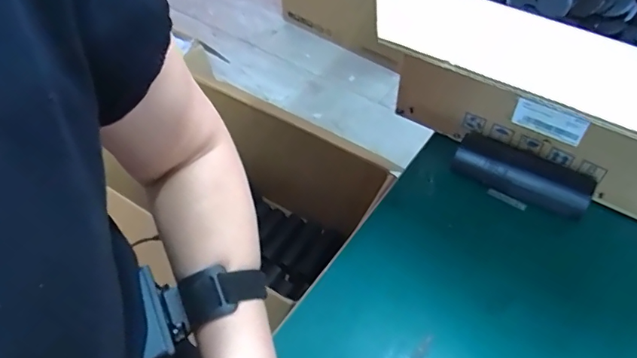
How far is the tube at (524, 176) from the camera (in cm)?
61.2
